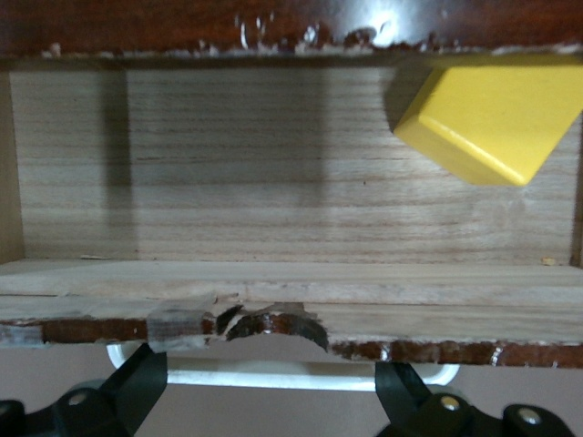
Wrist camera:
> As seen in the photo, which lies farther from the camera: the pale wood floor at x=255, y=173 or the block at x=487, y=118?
the pale wood floor
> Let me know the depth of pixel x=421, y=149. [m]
0.168 meters or so.
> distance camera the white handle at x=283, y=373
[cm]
Roughly 17.7 centimeters from the viewpoint.
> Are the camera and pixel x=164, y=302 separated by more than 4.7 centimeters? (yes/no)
yes
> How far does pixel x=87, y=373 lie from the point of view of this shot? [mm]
Close to 257 millimeters.
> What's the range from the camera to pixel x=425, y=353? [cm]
Somewhere near 9.6 centimeters.
